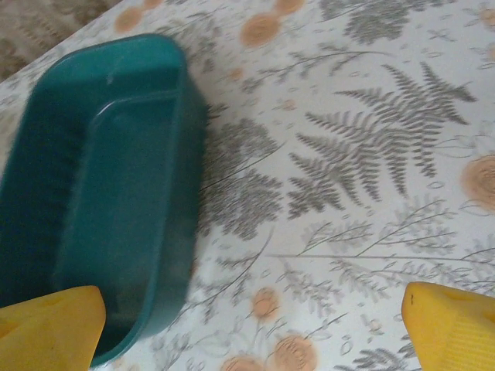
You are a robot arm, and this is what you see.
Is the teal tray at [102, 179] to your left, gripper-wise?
Yes
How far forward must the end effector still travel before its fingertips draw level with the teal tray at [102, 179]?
That'd be 0.202 m.
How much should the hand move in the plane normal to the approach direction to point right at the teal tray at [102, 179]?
Move the gripper 0.144 m left and 0.048 m down.
